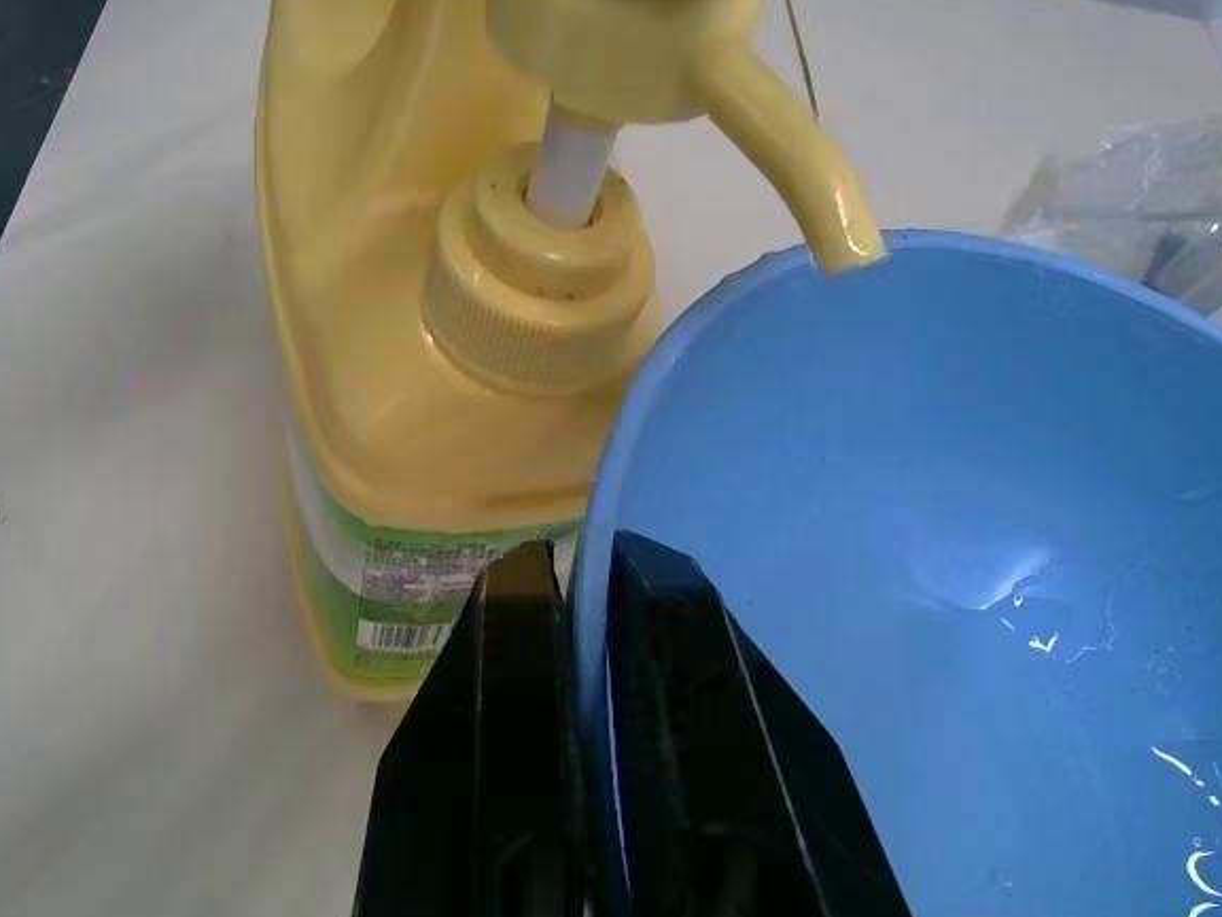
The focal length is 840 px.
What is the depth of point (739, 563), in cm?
13.3
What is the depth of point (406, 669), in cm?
19.1
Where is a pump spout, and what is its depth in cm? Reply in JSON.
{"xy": [758, 113], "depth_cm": 7.9}
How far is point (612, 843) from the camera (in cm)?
7.0
